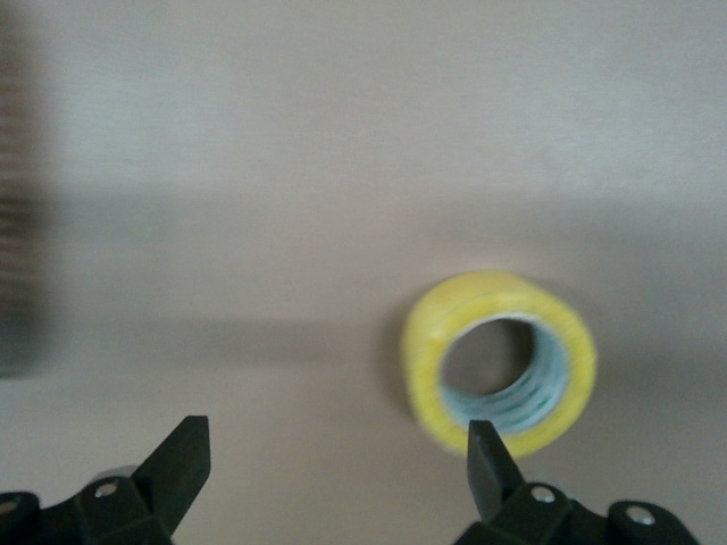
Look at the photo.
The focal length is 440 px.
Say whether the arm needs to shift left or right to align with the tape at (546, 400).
right
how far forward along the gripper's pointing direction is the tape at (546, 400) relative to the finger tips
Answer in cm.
10.4
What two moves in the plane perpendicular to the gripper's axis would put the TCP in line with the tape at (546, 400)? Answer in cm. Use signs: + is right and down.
[12.1, 2.3]
